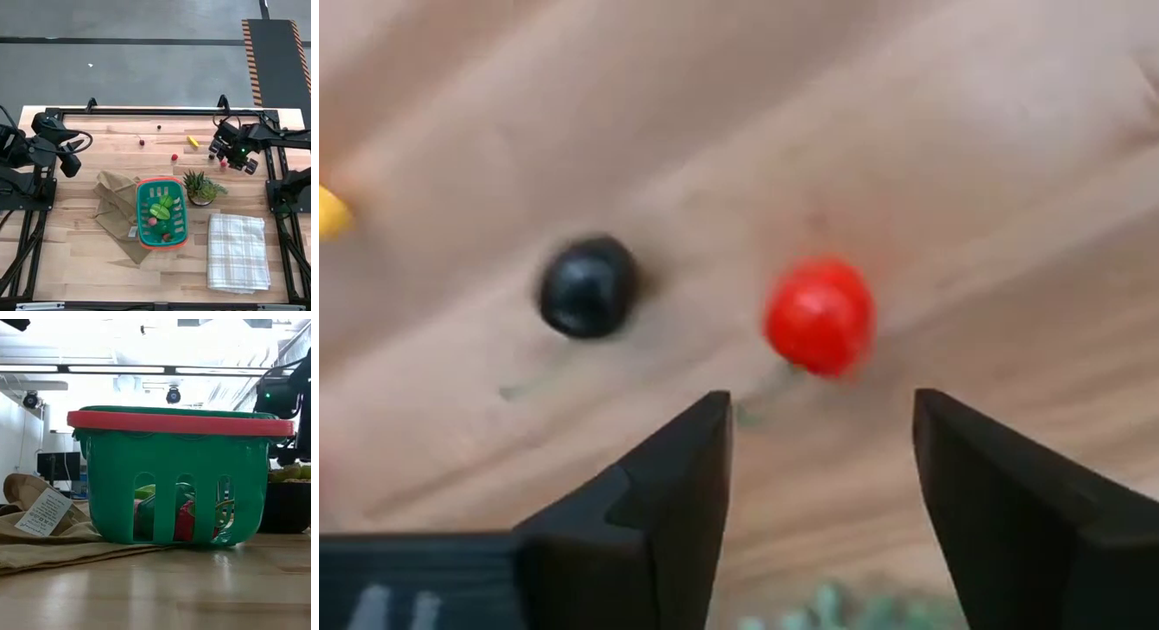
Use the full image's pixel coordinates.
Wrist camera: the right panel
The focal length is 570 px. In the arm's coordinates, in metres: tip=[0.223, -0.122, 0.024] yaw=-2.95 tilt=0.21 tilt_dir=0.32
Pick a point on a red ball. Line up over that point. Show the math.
Red ball: at (820, 315)
Going straight down, the gripper lands at: (839, 372)
Gap right in the picture: about -0.005 m
Gap up in the picture: about 0.013 m
Picture right, in the arm's axes = (cos(yaw), sin(yaw)) = (cos(-2.95), sin(-2.95)) = (-0.982, -0.190)
Picture up, in the arm's axes = (-sin(yaw), cos(yaw)) = (0.190, -0.982)
Move = gap right * picture right + gap up * picture up = -0.005 * (-0.982, -0.190) + 0.013 * (0.190, -0.982) = (0.007, -0.012) m
Goal = tip + move = (0.223, -0.122) + (0.007, -0.012) = (0.230, -0.134) m
Length of the move = sqrt(0.007^2 + (-0.012)^2) = 0.014 m
Lined up before the move (within 0.02 m)? 0.014 < 0.02, so yes
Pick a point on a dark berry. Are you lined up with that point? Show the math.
Dark berry: at (589, 286)
Going straight down, the gripper lands at: (839, 372)
Gap right in the picture: about -0.056 m
Gap up in the picture: about 0.017 m
Picture right, in the arm's axes = (cos(yaw), sin(yaw)) = (cos(-2.95), sin(-2.95)) = (-0.982, -0.190)
Picture up, in the arm's axes = (-sin(yaw), cos(yaw)) = (0.190, -0.982)
Move = gap right * picture right + gap up * picture up = -0.056 * (-0.982, -0.190) + 0.017 * (0.190, -0.982) = (0.058, -0.006) m
Goal = tip + move = (0.223, -0.122) + (0.058, -0.006) = (0.281, -0.128) m
Length of the move = sqrt(0.058^2 + (-0.006)^2) = 0.058 m
Lined up (within 0.02 m)? 0.058 >= 0.02, so no
